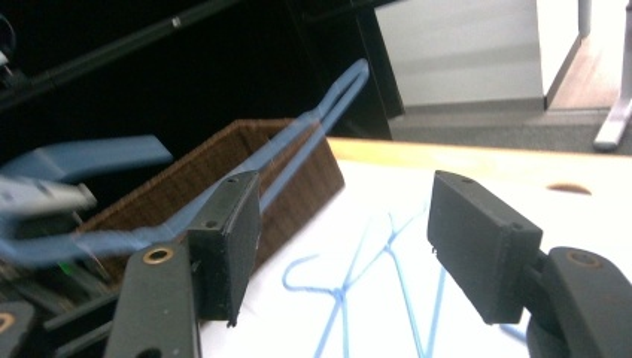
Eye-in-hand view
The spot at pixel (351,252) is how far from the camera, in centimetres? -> around 40.9 centimetres
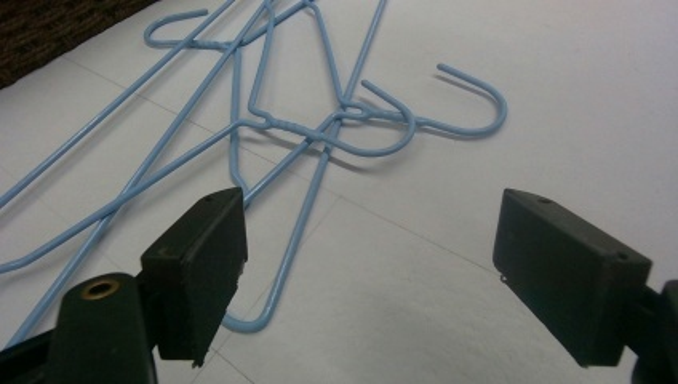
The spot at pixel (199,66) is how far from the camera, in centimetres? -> around 26.8 centimetres
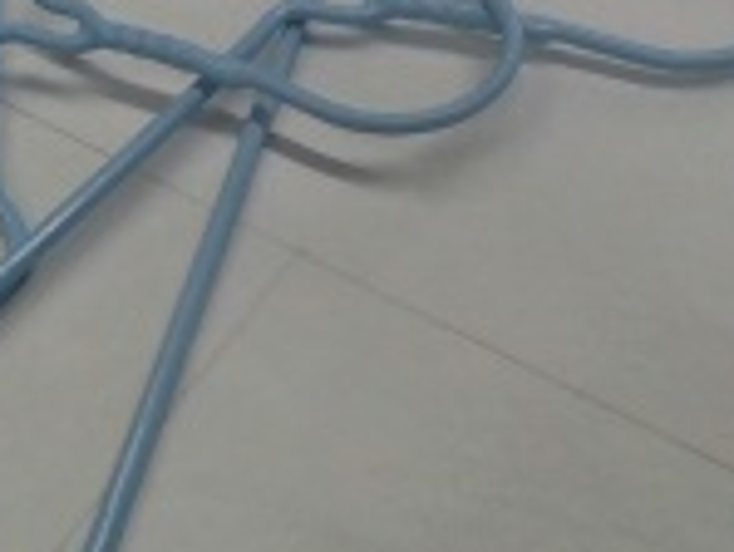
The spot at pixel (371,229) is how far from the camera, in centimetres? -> around 19.3 centimetres
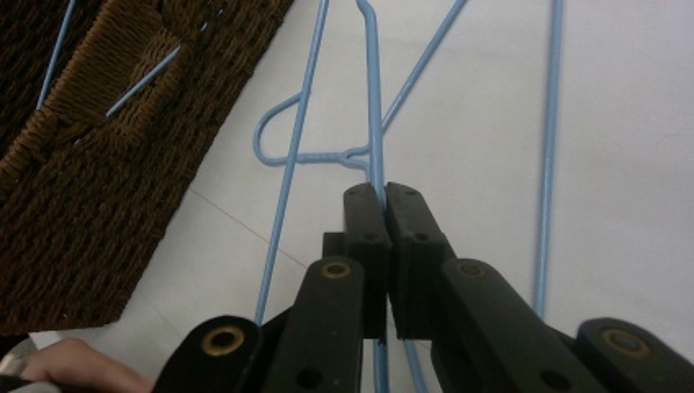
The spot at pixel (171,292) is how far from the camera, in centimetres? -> around 27.1 centimetres
